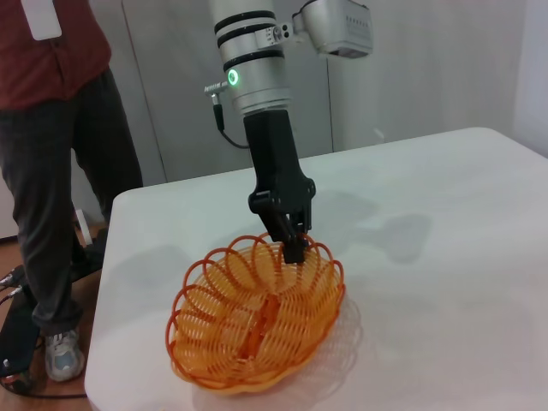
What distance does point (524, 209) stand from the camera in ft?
2.04

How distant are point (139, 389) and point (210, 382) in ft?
0.24

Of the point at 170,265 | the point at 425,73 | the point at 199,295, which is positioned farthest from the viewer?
the point at 425,73

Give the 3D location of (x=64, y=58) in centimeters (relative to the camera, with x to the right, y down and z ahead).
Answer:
(-50.0, -34.6, 121.9)

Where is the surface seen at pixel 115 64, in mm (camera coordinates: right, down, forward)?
(-656, -569, 2085)

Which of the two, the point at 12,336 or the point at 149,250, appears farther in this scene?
the point at 12,336

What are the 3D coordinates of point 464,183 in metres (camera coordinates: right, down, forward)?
(0.245, -0.031, 0.693)

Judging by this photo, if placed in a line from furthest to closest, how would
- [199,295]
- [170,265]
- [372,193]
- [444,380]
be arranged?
[372,193] > [170,265] > [199,295] > [444,380]

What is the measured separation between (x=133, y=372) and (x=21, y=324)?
4.904 feet

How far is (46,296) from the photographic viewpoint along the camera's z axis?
1.54 meters

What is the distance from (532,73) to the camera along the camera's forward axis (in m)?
0.77

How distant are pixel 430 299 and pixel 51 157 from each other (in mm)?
1096

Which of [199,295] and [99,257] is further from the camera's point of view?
[99,257]

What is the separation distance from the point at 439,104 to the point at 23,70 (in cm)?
90.9

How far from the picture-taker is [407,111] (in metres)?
1.29

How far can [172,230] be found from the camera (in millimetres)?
646

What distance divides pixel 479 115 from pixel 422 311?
57.7 cm

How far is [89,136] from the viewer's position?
1.44 m

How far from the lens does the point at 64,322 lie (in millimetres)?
1616

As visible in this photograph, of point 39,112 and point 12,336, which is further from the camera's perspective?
point 12,336

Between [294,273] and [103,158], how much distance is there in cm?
116.6

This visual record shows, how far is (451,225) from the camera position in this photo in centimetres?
60.4

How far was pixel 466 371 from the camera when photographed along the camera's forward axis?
0.41 metres
